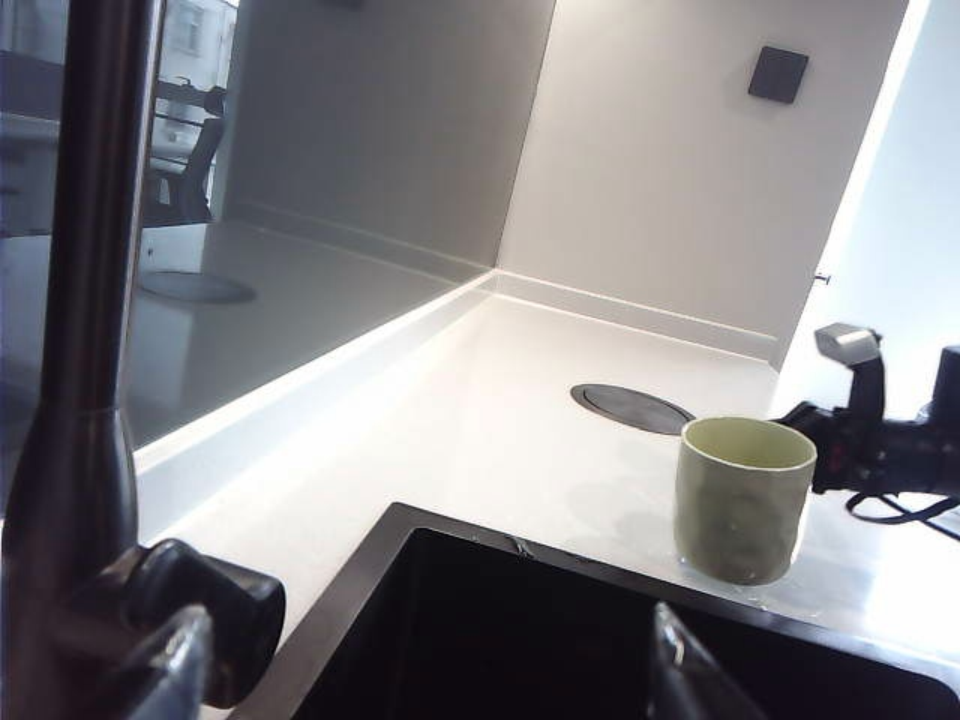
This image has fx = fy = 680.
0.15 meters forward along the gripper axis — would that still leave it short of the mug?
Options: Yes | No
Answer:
Yes
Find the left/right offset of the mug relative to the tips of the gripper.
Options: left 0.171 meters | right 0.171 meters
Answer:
right 0.171 meters
